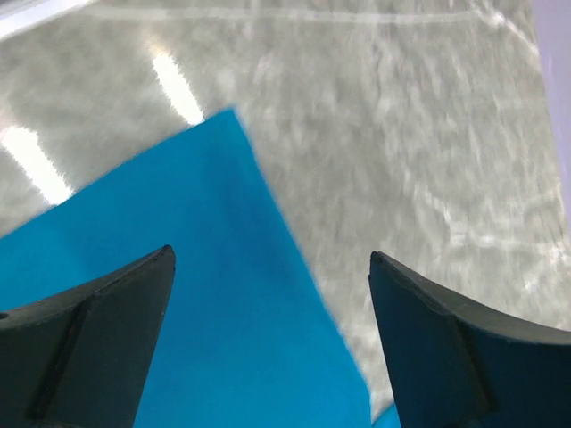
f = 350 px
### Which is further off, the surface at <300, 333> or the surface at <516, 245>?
The surface at <516, 245>

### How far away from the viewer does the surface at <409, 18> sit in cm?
Roughly 29.7 cm

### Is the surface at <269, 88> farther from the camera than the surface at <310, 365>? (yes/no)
No

